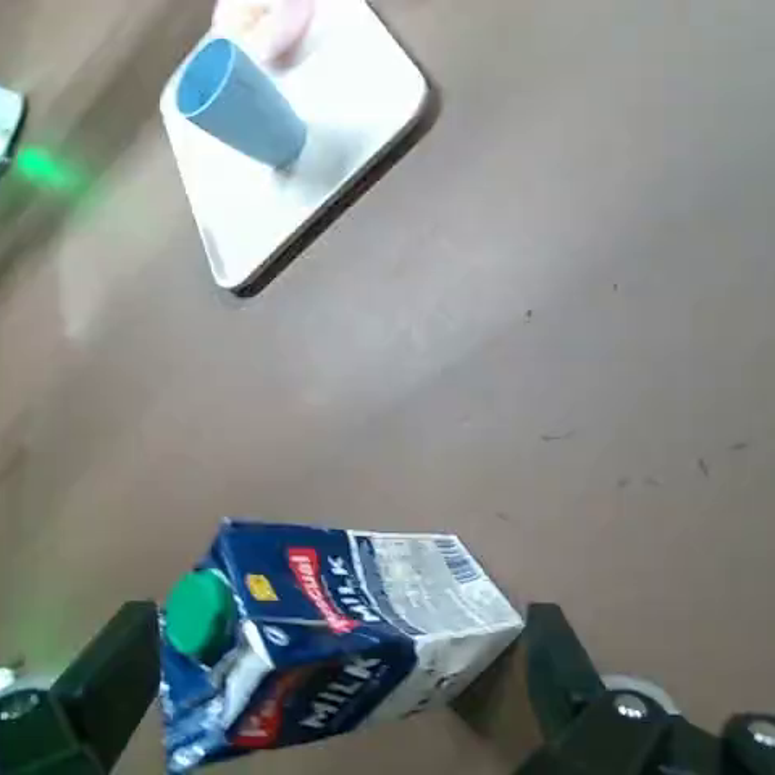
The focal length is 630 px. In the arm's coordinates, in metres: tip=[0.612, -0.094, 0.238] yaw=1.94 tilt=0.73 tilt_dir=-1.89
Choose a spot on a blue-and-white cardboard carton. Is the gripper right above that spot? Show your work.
Blue-and-white cardboard carton: at (349, 620)
Spot straight below the gripper: (613, 601)
Gap right in the picture ~ -0.068 m
Gap up in the picture ~ -0.006 m
Picture right, in the arm's axes = (cos(yaw), sin(yaw)) = (cos(1.94), sin(1.94)) = (-0.361, 0.933)
Picture up, in the arm's axes = (-sin(yaw), cos(yaw)) = (-0.933, -0.361)
Move = gap right * picture right + gap up * picture up = -0.068 * (-0.361, 0.933) + (-0.006) * (-0.933, -0.361) = (0.030, -0.061) m
Goal = tip + move = (0.612, -0.094) + (0.030, -0.061) = (0.642, -0.155) m
Distance to move = sqrt(0.030**2 + (-0.061)**2) = 0.068 m
Lined up (within 0.02 m)? 0.068 >= 0.02, so no
